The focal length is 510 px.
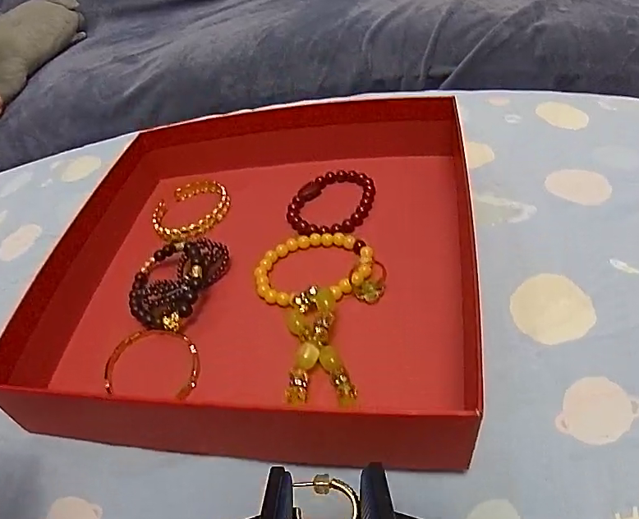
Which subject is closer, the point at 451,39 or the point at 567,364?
the point at 567,364

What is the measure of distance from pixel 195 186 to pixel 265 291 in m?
0.14

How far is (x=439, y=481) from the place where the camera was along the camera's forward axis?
7.72 inches

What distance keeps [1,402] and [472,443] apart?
231 mm

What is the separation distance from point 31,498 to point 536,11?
961 millimetres

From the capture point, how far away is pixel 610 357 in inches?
8.67

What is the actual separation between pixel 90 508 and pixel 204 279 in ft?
0.48

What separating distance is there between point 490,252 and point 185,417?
19.2cm

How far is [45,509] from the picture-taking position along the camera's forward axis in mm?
213

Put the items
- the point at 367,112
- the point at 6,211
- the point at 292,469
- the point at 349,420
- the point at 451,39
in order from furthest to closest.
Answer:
the point at 451,39
the point at 6,211
the point at 367,112
the point at 292,469
the point at 349,420

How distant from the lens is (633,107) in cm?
39.4

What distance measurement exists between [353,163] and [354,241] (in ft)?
0.30

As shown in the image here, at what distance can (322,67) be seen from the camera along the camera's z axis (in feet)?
2.75

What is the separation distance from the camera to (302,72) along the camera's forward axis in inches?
33.25

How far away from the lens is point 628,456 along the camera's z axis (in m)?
0.18

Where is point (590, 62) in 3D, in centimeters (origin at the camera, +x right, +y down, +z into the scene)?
(46.2, -36.8, 75.6)

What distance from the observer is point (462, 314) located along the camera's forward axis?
25.5 centimetres

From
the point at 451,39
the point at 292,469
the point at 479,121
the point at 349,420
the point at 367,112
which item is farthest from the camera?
the point at 451,39

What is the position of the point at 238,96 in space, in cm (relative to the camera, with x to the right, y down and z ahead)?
(-14.2, -29.4, 87.1)

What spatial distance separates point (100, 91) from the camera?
2.970 ft

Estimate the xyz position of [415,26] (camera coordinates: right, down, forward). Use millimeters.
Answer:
(157, -404, 797)

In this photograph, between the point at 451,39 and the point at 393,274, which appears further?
the point at 451,39

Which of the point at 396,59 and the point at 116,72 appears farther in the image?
the point at 116,72
